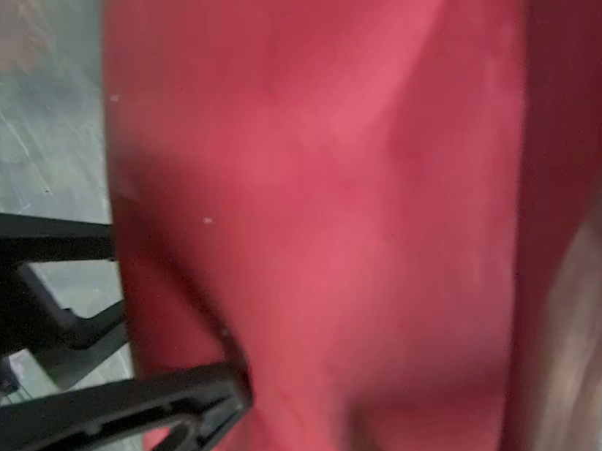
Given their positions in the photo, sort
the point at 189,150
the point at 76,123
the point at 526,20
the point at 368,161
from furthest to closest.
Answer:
1. the point at 76,123
2. the point at 189,150
3. the point at 368,161
4. the point at 526,20

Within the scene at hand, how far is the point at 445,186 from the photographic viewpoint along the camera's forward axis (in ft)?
0.210

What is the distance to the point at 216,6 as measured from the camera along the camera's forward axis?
0.088m

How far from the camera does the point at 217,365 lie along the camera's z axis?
0.126 m

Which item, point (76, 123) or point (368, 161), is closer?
point (368, 161)

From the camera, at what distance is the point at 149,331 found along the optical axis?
0.503ft

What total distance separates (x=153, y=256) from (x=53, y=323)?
0.065 m

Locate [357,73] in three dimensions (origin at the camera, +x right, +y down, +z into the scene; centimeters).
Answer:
(0.8, -2.0, 6.7)

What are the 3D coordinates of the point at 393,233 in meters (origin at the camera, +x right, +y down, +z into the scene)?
(0.015, 0.001, 0.075)

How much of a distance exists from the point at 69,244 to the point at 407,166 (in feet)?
0.466

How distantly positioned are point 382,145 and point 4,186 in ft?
1.723

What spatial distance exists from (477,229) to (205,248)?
0.071 metres

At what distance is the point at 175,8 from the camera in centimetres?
9.7

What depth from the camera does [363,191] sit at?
2.97 inches

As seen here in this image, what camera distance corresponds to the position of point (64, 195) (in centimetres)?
41.1

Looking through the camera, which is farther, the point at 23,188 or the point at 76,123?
the point at 23,188

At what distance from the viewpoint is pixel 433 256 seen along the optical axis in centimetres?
7.1

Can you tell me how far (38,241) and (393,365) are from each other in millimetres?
134

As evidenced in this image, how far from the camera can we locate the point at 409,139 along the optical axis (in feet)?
0.215

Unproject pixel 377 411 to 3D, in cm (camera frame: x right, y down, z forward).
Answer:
(1.6, 3.4, 9.3)

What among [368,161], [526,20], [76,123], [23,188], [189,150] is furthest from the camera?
[23,188]

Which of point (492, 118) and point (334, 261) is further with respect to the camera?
point (334, 261)

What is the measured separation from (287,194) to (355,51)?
29 mm
